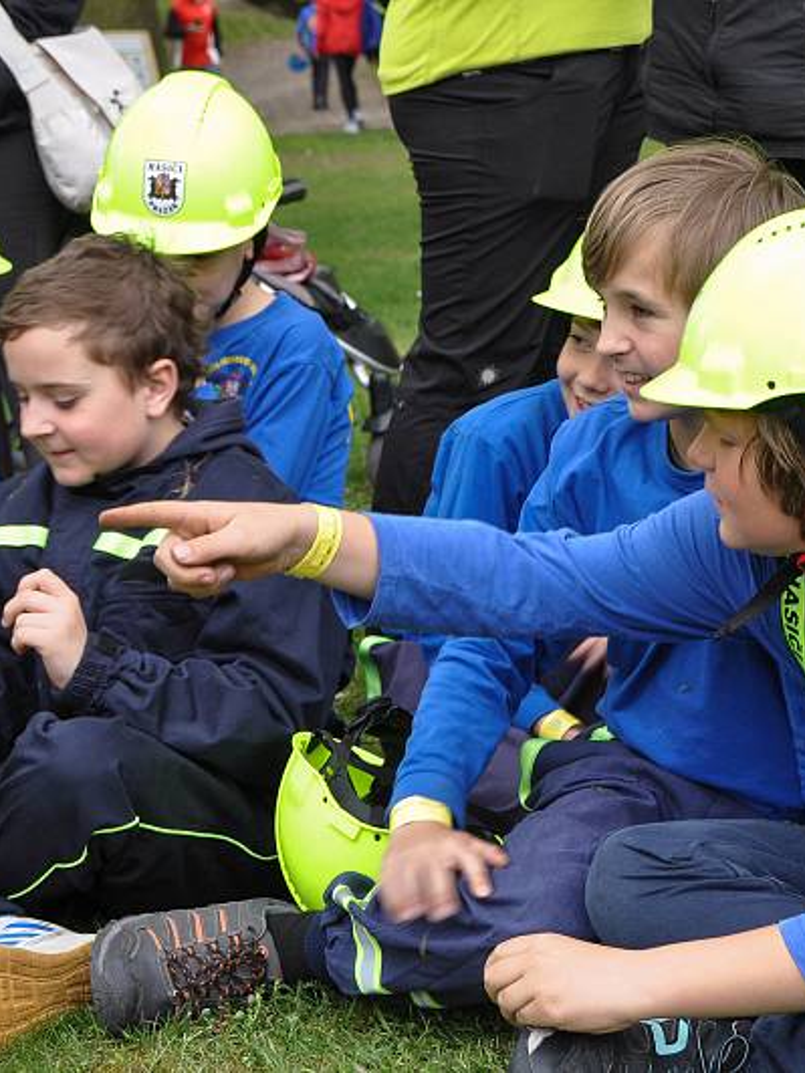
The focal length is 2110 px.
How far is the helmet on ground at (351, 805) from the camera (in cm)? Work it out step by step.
Opposite edges: (361, 706), (321, 910)
Actual span ≈ 34.0 cm
Span in the image = √((361 - 321)² + (910 - 706)²) = 208 px
Distance = focal length × actual span / span in the image = 2110 × 34.0 / 208 = 344.9 cm
